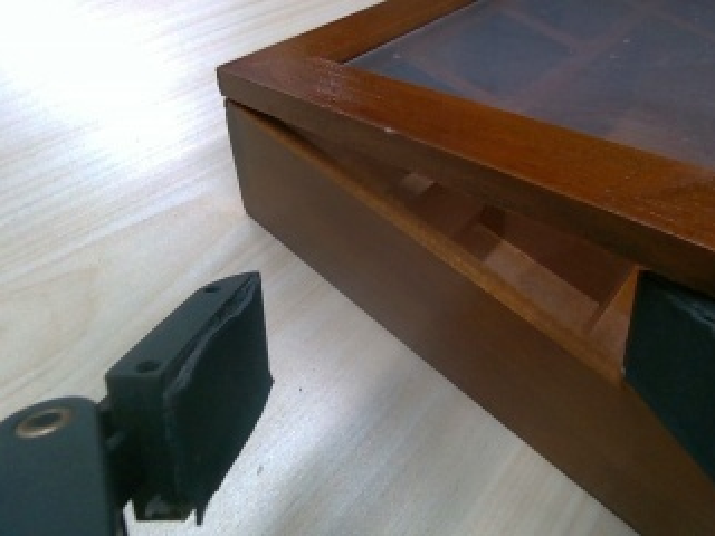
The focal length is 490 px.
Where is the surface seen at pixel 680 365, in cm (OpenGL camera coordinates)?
(5.0, -1.5, -7.1)

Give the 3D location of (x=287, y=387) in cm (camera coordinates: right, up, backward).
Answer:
(-2.1, -3.7, -15.4)

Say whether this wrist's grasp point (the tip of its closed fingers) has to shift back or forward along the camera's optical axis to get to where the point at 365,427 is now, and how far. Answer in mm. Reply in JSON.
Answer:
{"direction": "forward", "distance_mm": 35}

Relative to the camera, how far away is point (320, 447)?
0.469ft

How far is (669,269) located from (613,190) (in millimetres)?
17

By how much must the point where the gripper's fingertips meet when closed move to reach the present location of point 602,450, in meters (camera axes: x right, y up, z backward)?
(0.044, -0.040, -0.008)

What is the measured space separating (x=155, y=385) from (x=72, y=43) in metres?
0.265

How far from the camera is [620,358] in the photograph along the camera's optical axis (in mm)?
102

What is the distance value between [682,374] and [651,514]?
0.067 m

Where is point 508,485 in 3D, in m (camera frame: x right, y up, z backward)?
(0.044, -0.064, -0.138)

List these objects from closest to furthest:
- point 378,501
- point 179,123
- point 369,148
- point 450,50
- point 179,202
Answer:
point 369,148, point 378,501, point 450,50, point 179,202, point 179,123

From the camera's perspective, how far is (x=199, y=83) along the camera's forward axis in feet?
0.811

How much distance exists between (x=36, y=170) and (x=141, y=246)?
0.202 feet

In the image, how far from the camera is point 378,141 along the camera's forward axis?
110 millimetres

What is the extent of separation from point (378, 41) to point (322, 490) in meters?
0.145

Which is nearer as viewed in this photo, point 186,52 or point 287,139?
point 287,139

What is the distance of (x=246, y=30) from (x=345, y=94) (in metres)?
0.192

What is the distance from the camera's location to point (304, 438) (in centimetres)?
14.4

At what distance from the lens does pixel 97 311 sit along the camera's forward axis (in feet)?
0.552

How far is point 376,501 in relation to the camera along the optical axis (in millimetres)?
135

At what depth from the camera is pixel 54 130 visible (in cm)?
22.0

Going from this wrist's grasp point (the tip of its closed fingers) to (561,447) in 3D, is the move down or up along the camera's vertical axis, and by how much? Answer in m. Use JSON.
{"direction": "down", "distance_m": 0.043}

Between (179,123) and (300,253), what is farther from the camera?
(179,123)

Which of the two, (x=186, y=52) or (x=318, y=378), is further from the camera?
(x=186, y=52)

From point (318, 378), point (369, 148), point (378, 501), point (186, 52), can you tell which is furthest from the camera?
point (186, 52)

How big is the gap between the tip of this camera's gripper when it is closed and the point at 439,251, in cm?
1.8

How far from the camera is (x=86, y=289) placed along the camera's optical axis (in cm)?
17.3
